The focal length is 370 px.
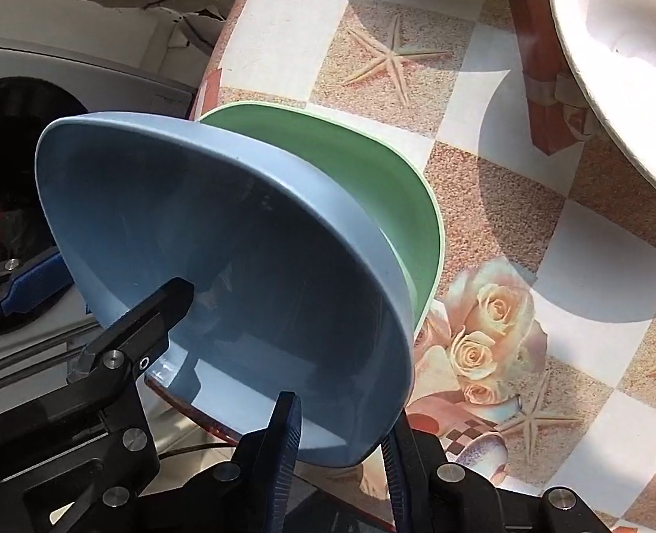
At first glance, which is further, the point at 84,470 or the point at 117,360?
the point at 117,360

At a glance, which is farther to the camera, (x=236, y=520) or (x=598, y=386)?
(x=598, y=386)

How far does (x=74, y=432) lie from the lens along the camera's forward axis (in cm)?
7.7

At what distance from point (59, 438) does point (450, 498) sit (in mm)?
100

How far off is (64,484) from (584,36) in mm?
198

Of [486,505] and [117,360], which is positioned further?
[117,360]

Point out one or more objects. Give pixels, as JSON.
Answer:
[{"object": "green plate", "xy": [396, 199]}, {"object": "blue plate", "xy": [240, 293]}]

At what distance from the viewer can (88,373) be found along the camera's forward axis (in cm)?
9.3

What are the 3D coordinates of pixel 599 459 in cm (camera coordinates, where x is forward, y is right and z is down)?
(12.1, 12.9, 8.7)

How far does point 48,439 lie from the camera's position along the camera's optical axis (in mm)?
70

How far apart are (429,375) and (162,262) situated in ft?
0.400

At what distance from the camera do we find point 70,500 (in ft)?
0.221

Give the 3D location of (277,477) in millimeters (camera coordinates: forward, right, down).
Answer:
(72, -12, 47)

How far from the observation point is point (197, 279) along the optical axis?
135mm

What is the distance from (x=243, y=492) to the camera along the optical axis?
0.221 ft

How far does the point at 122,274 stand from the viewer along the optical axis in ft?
0.469

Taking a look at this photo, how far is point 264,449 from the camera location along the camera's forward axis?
8.1 centimetres

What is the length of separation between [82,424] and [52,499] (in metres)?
0.025
